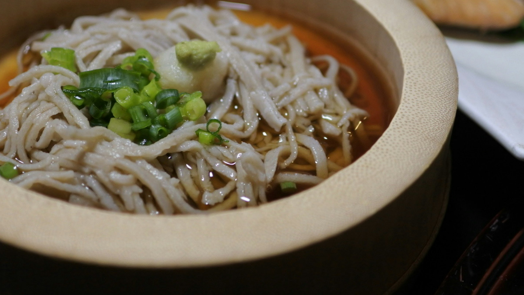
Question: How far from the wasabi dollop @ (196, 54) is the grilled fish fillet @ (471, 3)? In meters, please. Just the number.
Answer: 0.192

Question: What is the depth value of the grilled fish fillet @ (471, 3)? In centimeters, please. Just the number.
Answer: 47.3

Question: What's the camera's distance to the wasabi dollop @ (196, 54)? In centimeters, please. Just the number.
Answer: 32.7

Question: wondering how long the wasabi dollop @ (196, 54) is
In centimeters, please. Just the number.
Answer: 1.5

